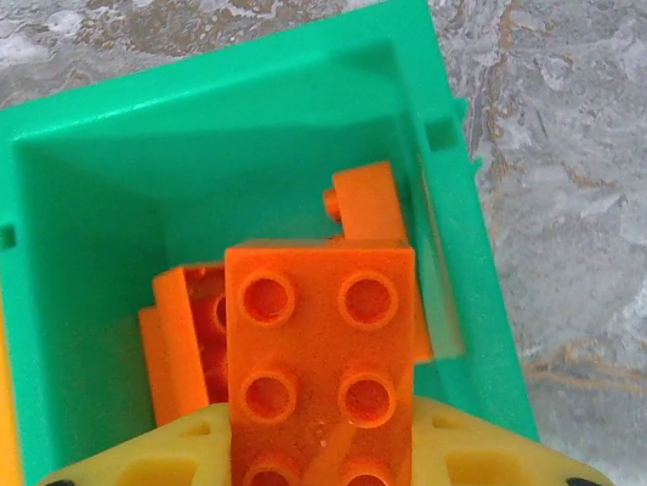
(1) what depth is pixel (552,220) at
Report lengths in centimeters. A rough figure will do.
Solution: approx. 17 centimetres
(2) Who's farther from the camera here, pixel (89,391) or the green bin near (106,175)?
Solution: the green bin near (106,175)
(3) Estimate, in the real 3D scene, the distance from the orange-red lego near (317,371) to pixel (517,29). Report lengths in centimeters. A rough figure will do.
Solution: approx. 17 centimetres
